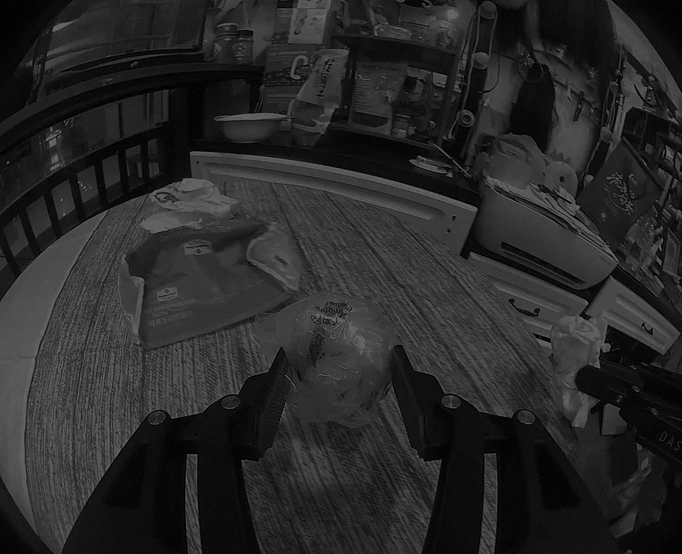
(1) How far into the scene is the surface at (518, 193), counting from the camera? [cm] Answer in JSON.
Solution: {"result_cm": 42.8}
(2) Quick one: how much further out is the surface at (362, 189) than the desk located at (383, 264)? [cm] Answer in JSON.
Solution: {"result_cm": 25.6}
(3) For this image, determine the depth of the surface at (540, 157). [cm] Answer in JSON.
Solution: {"result_cm": 49.5}
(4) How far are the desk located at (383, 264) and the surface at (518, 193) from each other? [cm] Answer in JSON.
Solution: {"result_cm": 38.3}
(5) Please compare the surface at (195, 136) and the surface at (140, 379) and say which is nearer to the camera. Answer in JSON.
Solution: {"result": "surface at (140, 379)"}
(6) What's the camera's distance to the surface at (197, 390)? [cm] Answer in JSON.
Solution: {"result_cm": 15.5}
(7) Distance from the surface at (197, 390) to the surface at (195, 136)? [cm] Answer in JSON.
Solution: {"result_cm": 127.5}
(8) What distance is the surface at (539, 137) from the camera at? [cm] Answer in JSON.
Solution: {"result_cm": 56.3}
